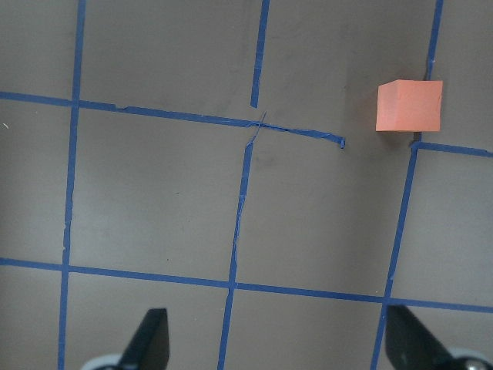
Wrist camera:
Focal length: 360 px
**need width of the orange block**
about 8.0 centimetres

